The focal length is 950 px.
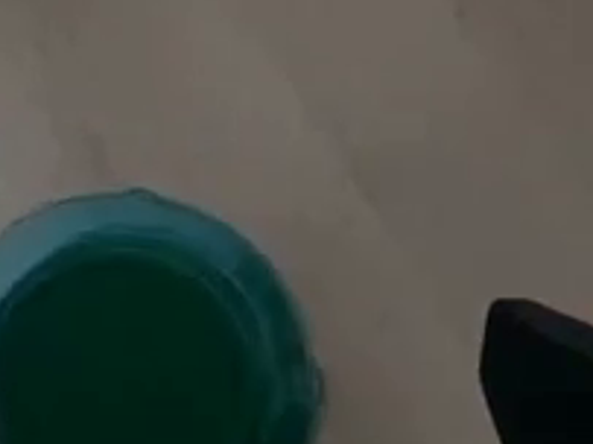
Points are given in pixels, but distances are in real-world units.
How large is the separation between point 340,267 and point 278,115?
3.8 cm

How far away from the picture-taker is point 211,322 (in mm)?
105

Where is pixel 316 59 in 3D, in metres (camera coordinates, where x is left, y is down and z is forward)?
(-0.004, -0.039, 0.231)

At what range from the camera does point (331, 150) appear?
22.9 cm

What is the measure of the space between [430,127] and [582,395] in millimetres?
144

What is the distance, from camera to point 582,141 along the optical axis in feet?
0.777

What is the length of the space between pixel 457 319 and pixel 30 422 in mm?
142

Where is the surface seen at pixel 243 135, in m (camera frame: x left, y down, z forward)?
(0.013, -0.020, 0.226)

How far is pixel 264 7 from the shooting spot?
0.230 m

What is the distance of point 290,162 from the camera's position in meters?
0.227

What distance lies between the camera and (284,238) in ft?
0.737

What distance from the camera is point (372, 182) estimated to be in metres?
0.229

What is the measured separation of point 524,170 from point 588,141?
0.055 feet

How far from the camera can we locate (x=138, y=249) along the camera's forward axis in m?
0.105

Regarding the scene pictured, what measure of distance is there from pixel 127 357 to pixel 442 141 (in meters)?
0.143

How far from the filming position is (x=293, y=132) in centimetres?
22.8

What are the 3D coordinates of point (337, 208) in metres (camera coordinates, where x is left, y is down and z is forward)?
(-0.008, -0.003, 0.227)

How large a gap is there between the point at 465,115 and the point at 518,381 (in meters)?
0.137
